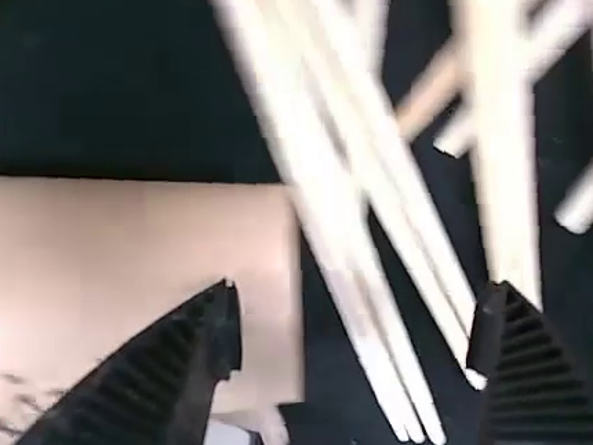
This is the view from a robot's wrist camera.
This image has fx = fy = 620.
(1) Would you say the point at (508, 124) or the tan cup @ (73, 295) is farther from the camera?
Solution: the point at (508, 124)
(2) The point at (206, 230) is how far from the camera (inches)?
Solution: approximately 5.5 in
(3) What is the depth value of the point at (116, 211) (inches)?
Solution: approximately 5.5 in
